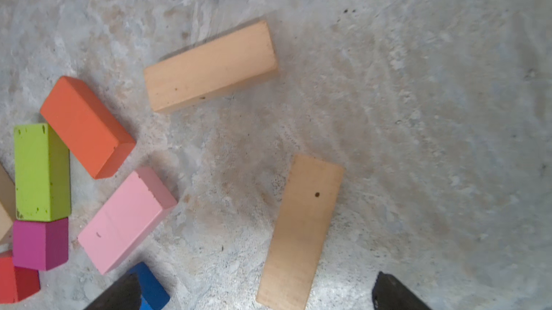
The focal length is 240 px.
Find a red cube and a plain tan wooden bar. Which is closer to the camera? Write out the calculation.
Red cube: pixel (13, 283), depth ~ 16.7 cm
Plain tan wooden bar: pixel (235, 62), depth ~ 12.7 cm
Depths: 12.7 < 16.7
Closer: plain tan wooden bar
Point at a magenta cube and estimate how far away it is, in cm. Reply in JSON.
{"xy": [40, 240], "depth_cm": 16.0}
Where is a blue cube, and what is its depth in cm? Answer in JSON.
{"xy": [155, 297], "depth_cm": 14.7}
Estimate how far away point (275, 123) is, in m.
0.137
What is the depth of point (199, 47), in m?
0.132
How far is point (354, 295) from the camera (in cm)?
12.8
